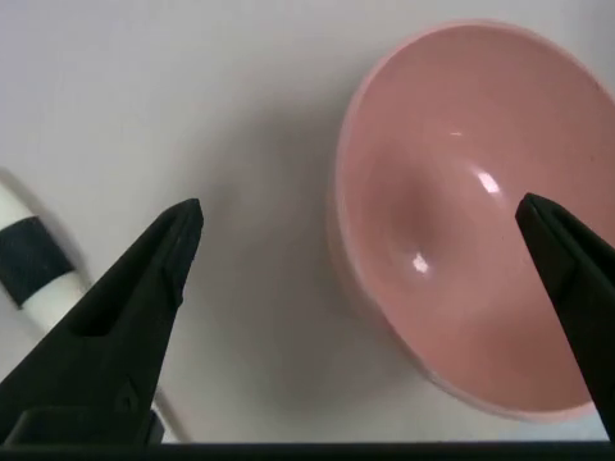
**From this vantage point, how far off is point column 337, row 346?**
20.6 centimeters

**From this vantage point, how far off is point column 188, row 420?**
18.4 centimeters

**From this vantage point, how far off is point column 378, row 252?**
20.7 centimeters

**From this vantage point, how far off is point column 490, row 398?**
14.7 centimeters

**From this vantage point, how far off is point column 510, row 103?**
19.8 centimeters

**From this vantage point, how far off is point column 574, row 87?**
18.0 centimeters

